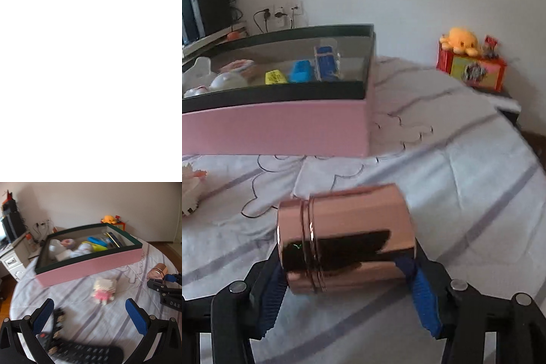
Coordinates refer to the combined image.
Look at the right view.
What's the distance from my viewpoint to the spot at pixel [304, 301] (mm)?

Depth: 97 mm.

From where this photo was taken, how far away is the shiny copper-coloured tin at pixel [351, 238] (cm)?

Approximately 8.5 cm.

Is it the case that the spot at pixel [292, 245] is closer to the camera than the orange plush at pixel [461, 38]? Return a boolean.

true

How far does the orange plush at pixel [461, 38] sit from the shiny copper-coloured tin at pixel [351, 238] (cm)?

About 110.4 cm, straight-line.

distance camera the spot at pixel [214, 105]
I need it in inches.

I'd estimate 5.6 in.

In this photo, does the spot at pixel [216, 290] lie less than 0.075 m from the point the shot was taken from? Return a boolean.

false

